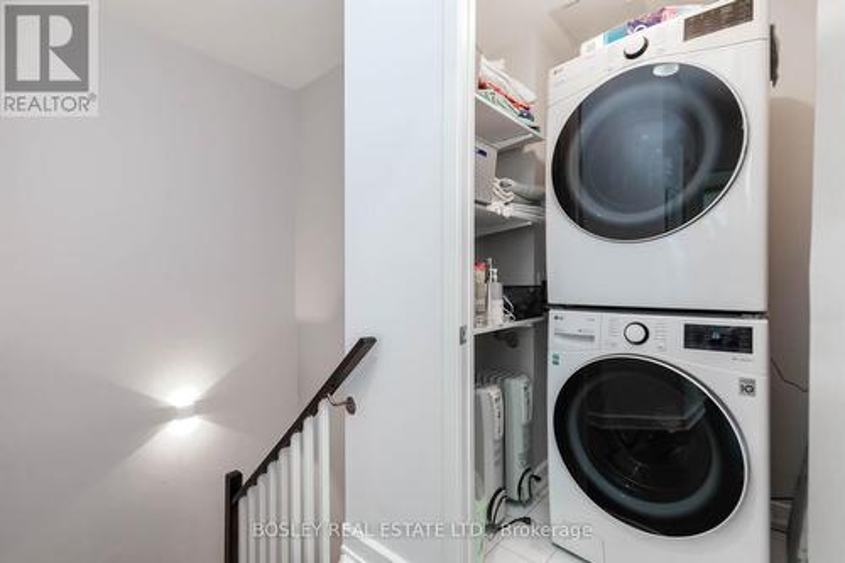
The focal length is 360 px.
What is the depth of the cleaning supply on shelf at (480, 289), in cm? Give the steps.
Edge pixels: (480, 261), (480, 326)
Actual span ≈ 23.1 cm
Span in pixels = 326 - 261 = 65 px
Depth = focal length * actual span / span in pixels = 360 * 23.1 / 65 = 127.9 cm
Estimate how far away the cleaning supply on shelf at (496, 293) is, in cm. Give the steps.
Edge pixels: (496, 268), (496, 326)
Actual span ≈ 21.5 cm
Span in pixels = 326 - 268 = 58 px
Depth = focal length * actual span / span in pixels = 360 * 21.5 / 58 = 133.4 cm
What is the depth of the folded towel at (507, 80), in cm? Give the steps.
Edge pixels: (477, 60), (536, 97)
Actual span ≈ 28.1 cm
Span in pixels = sqrt((536 - 477)^2 + (97 - 60)^2) = 70 px
Depth = focal length * actual span / span in pixels = 360 * 28.1 / 70 = 144.5 cm
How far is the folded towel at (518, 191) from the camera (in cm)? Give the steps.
Edge pixels: (493, 189), (544, 191)
Actual span ≈ 22.5 cm
Span in pixels = sqrt((544 - 493)^2 + (191 - 189)^2) = 51 px
Depth = focal length * actual span / span in pixels = 360 * 22.5 / 51 = 158.8 cm
